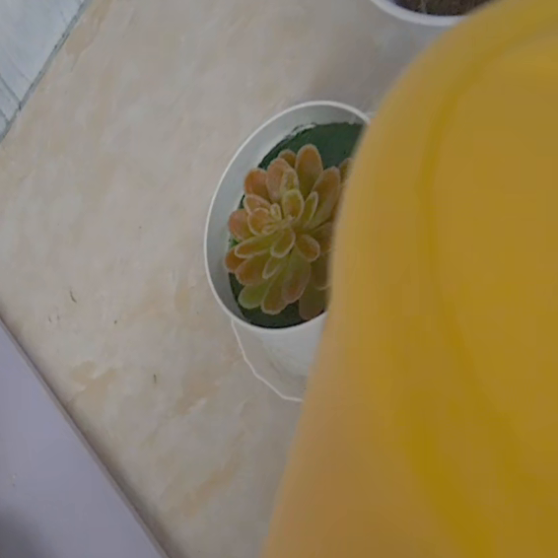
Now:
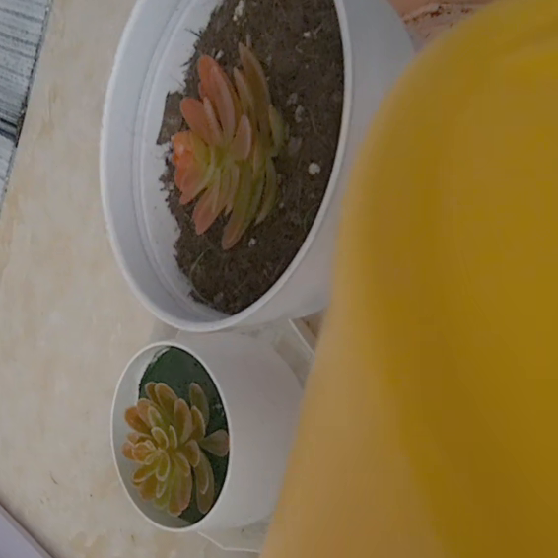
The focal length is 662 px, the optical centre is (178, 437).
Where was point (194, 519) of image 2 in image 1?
[290, 322]
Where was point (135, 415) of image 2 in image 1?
[259, 182]
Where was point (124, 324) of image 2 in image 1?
[223, 133]
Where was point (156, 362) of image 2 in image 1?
[293, 137]
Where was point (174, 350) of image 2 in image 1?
[326, 124]
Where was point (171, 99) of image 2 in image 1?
out of view
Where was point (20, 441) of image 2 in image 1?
[46, 243]
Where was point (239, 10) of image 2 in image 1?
out of view
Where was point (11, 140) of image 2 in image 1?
out of view
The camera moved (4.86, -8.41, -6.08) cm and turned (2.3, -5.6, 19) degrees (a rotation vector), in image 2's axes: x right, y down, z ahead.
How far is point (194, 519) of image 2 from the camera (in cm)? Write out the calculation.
Same point in image 1: (290, 322)
Lens distortion: small, but non-square pixels can throw off triangulation
Depth by eye: about 31.3 cm
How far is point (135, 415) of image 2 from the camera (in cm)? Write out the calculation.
Same point in image 1: (259, 182)
Lens distortion: small, but non-square pixels can throw off triangulation
Depth by eye: about 32.7 cm
